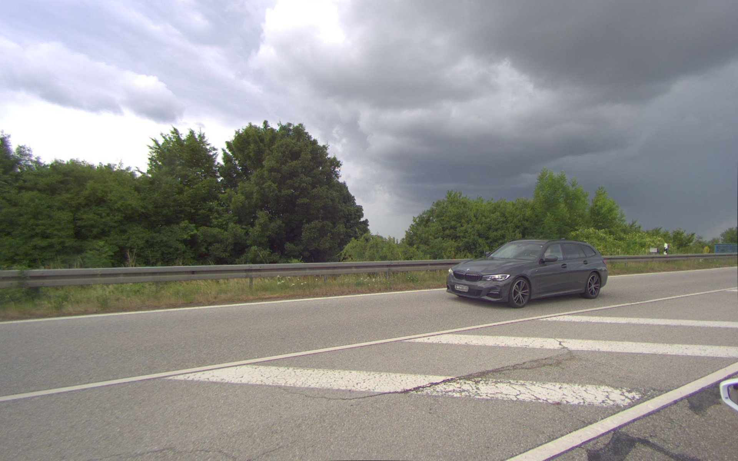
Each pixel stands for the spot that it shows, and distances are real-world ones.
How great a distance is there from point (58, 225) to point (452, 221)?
59.0ft

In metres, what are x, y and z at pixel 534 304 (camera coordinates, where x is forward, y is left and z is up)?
(8.10, -3.49, -1.47)

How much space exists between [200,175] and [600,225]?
26974mm

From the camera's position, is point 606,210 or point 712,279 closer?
point 712,279

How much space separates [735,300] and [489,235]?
11.4m

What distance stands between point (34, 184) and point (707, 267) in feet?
102

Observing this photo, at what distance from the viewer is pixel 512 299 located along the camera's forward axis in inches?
344

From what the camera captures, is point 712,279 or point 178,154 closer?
point 712,279

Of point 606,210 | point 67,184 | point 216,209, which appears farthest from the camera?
point 606,210

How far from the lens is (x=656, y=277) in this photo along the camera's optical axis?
46.0 feet

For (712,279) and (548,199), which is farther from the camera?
(548,199)

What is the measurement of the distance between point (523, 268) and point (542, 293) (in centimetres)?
67

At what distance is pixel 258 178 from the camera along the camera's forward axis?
20.9m

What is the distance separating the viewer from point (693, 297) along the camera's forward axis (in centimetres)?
944

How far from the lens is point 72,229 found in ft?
56.3

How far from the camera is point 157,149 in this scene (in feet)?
69.1

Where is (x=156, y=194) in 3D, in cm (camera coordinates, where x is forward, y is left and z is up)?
(1789, 1017, 177)

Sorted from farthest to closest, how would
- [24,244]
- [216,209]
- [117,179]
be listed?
1. [216,209]
2. [117,179]
3. [24,244]

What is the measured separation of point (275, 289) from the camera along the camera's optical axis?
8940 millimetres

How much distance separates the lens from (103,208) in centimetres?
1603

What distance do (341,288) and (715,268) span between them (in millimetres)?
19922

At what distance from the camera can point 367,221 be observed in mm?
42666

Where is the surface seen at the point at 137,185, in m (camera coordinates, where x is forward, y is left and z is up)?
(17.58, 10.89, 2.12)
